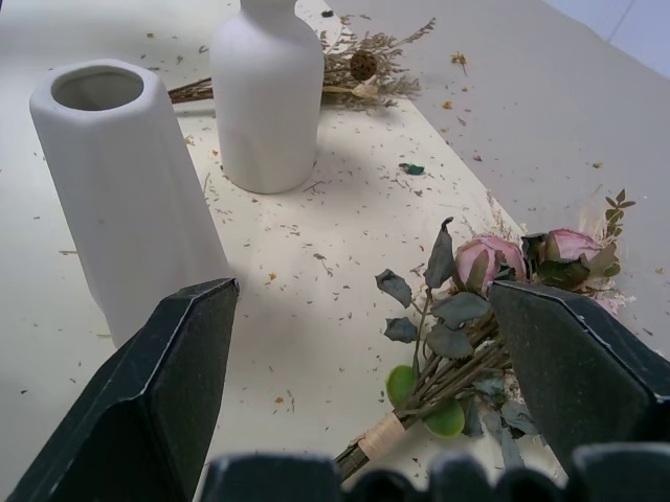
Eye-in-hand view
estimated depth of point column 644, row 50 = 0.580 meters
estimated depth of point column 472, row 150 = 0.396 meters
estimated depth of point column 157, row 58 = 0.426 meters
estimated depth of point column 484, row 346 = 0.227 meters
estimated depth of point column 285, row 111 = 0.267 meters
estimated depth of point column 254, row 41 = 0.241 meters
